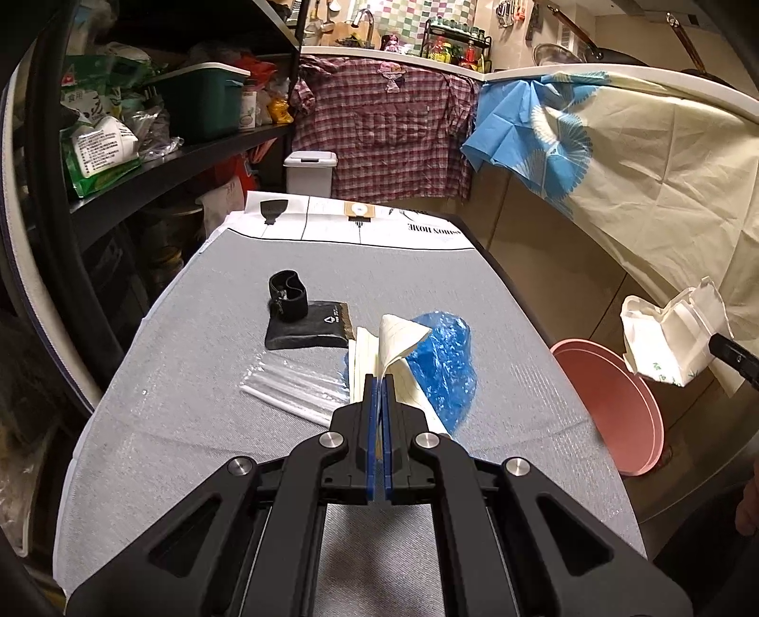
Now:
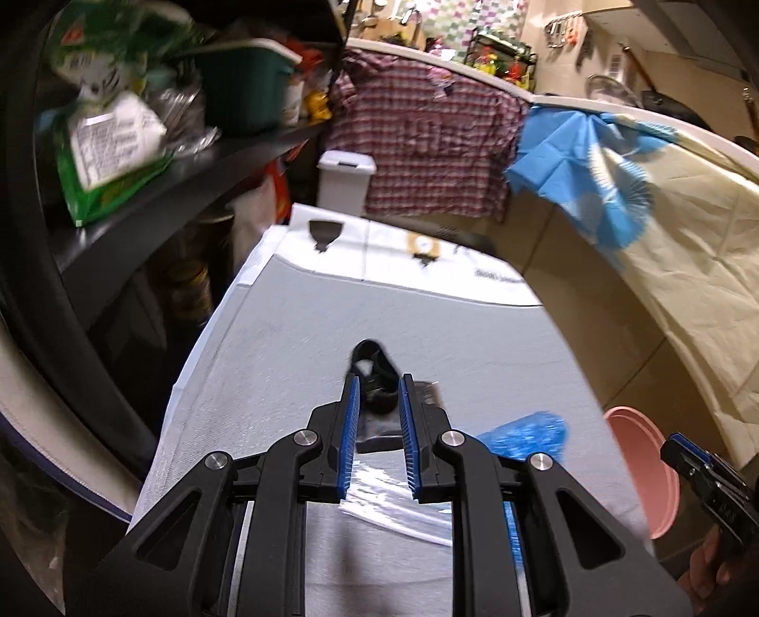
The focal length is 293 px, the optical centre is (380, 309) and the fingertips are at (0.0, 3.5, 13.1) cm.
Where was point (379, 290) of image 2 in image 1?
[316, 245]
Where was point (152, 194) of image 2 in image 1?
[130, 179]
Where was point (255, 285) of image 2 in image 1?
[209, 250]
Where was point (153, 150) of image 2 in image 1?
[129, 152]
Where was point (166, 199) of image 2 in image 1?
[139, 182]
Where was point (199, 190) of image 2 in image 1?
[164, 181]
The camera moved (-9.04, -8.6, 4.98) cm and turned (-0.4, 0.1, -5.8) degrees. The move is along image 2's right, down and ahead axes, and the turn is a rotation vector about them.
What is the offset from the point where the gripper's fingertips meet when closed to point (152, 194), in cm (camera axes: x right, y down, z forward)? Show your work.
In image 1: (130, 179)
Lens distortion: too large to triangulate
Depth by eye ≈ 15.1 cm
Right of the camera ≈ -16.4 cm
Down from the camera ≈ -8.3 cm
From the fingertips = (right, down, depth) − fingertips = (-16.4, -8.3, 15.1) − (0.0, 3.5, 13.1) = (-16.4, -11.8, 2.0) cm
Between the fingers? no
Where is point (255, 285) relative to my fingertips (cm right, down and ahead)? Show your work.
In image 1: (209, 250)
Lens distortion: too large to triangulate
Depth by eye ≈ 31.3 cm
Right of the camera ≈ -14.2 cm
Down from the camera ≈ -2.8 cm
From the fingertips = (right, down, depth) − fingertips = (-14.2, -2.8, 31.3) − (0.0, 3.5, 13.1) = (-14.2, -6.3, 18.2) cm
Between the fingers? no
